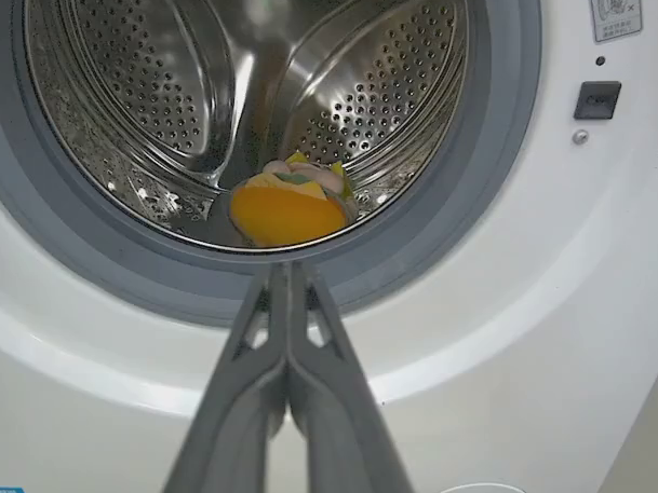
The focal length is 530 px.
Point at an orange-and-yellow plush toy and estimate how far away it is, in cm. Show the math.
Position in the image: (290, 205)
Endpoints: (233, 222), (348, 180)
Span in the image = sqrt((348 - 233)^2 + (222 - 180)^2) = 122 px
True span: about 14.4 cm
Depth = focal length * true span / span in the image = 530 * 14.4 / 122 = 62.6 cm
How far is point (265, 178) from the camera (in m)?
0.609
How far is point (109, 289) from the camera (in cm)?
37.9
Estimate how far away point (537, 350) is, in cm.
37.7
